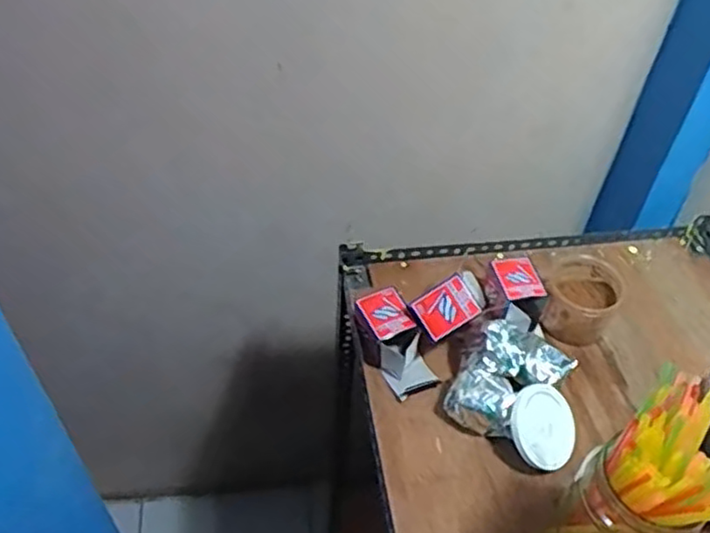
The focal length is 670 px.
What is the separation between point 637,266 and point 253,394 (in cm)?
82.9

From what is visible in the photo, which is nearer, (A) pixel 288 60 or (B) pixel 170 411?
(A) pixel 288 60

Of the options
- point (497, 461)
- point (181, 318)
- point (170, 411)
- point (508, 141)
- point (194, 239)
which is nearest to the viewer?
point (497, 461)

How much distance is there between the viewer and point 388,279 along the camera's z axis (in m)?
0.88

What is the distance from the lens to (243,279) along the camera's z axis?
1.19 m

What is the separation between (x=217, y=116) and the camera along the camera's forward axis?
3.165ft

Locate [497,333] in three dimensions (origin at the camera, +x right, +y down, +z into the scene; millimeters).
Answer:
(152, 71, 714)

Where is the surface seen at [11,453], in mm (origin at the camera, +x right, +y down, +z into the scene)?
(-274, 150, 536)

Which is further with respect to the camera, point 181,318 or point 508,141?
point 181,318

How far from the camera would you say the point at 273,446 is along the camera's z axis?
151.7cm

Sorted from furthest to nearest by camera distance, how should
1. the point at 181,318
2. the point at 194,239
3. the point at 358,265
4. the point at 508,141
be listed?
the point at 181,318
the point at 194,239
the point at 508,141
the point at 358,265

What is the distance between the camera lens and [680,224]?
95.0 centimetres

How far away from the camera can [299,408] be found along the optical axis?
4.758 feet

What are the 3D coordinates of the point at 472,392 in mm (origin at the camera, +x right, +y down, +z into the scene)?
(123, 133, 704)

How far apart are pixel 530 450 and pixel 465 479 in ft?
0.24

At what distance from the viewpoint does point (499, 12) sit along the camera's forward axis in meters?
0.90

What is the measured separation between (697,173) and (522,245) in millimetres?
275

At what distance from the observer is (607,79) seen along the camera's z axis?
94.4 cm

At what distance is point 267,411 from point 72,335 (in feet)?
1.43

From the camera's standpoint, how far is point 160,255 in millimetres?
1156

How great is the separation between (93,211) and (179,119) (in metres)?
0.25

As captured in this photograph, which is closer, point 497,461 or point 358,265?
point 497,461

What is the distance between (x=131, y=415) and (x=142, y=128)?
721mm
